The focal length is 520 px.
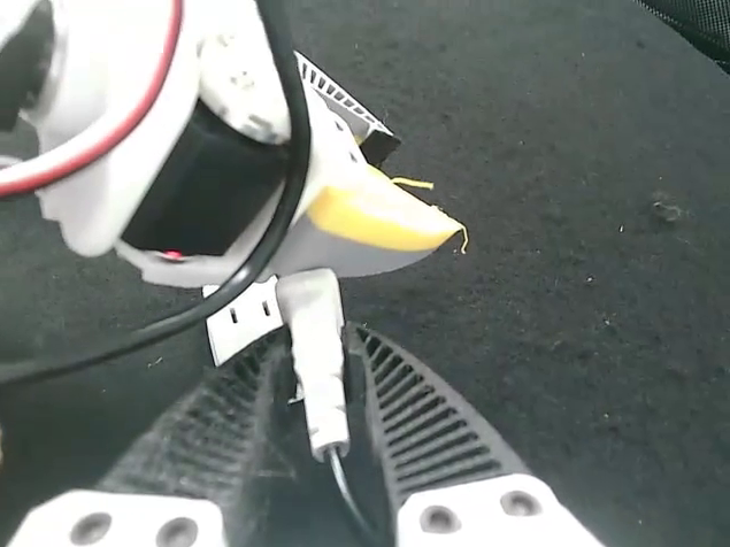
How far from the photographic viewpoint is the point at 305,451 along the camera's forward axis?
0.177 m

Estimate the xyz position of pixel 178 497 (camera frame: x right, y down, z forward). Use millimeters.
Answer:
(-28, 33, 78)

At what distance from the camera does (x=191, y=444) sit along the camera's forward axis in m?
0.088

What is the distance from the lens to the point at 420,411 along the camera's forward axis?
9.8cm

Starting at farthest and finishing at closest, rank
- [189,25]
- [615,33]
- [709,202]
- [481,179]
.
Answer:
[615,33] → [709,202] → [481,179] → [189,25]

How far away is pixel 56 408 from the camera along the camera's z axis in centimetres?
17.9

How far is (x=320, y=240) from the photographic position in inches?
4.47

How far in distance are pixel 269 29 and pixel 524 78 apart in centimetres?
29.3

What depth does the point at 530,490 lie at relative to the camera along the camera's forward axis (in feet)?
0.258

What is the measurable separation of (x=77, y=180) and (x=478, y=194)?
0.212m

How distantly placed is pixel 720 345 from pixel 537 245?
0.095m

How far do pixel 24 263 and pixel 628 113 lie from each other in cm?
34.3

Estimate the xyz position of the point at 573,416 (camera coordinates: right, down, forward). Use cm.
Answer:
(8.4, 5.8, 21.3)

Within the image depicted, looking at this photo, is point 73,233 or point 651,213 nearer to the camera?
point 73,233

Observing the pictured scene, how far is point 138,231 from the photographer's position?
0.318ft

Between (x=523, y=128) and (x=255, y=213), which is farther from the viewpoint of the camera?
(x=523, y=128)

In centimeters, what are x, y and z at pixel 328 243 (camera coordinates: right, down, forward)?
(-0.8, -0.7, 11.4)

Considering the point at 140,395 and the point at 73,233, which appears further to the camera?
the point at 140,395

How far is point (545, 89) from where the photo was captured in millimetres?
332

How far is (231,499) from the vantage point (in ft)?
0.258

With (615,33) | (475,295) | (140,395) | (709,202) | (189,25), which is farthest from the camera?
(615,33)

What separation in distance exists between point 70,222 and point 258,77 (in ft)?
0.144

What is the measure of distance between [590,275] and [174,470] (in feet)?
0.733
